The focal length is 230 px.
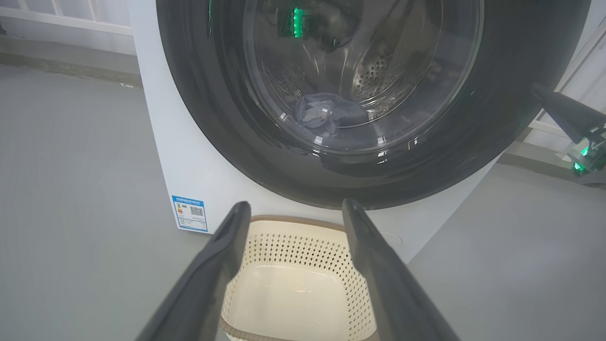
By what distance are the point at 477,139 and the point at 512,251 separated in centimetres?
62.6

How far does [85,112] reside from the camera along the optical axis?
0.800 metres

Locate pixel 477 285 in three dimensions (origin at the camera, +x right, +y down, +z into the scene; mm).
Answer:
(447, 304, 574)

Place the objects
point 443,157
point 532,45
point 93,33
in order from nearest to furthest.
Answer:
point 532,45 < point 443,157 < point 93,33

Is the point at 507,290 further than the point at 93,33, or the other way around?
the point at 93,33

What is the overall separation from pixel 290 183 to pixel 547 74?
0.356m

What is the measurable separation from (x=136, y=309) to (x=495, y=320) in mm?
758

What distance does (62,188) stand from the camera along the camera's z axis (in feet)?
1.911

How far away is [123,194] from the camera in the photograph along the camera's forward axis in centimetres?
60.8

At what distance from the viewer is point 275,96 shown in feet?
1.162

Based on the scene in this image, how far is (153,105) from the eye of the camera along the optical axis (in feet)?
1.165

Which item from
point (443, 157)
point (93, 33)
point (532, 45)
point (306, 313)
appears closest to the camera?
point (532, 45)

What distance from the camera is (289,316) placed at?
0.458m

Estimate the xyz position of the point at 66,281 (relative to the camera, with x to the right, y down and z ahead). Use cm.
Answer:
(-45.5, 22.2, 42.5)

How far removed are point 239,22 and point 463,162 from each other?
14.20 inches

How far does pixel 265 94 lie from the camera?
13.60 inches

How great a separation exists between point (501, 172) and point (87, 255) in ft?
5.070

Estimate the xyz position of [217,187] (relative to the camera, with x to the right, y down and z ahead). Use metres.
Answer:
(-0.164, 0.043, 0.449)

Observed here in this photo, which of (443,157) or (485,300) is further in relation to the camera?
(485,300)

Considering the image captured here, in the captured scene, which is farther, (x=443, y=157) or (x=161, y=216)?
(x=161, y=216)

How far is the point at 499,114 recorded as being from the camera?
291mm

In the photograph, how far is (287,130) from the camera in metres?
0.370

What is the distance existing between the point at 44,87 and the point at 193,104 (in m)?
1.030
